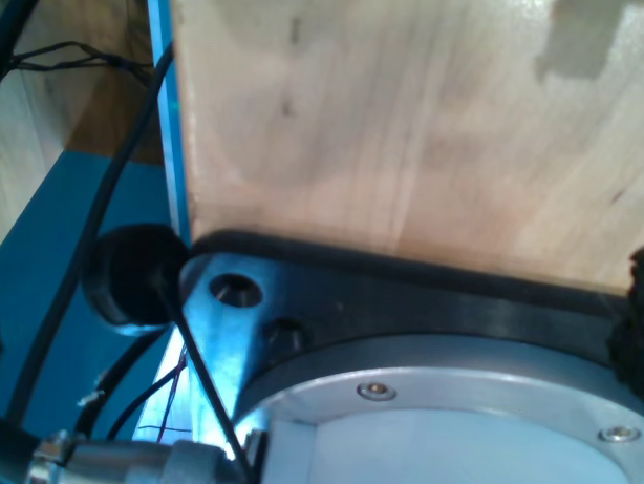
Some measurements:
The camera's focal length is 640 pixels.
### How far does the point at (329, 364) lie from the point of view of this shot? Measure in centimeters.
approximately 13.7cm

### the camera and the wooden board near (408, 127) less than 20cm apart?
yep

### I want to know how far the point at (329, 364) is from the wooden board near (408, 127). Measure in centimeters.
approximately 5.5cm

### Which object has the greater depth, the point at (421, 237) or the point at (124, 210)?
the point at (124, 210)

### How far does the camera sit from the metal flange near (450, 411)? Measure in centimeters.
approximately 13.8cm

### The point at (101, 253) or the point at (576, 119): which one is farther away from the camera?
the point at (101, 253)

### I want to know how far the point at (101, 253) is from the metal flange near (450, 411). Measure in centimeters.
approximately 8.6cm

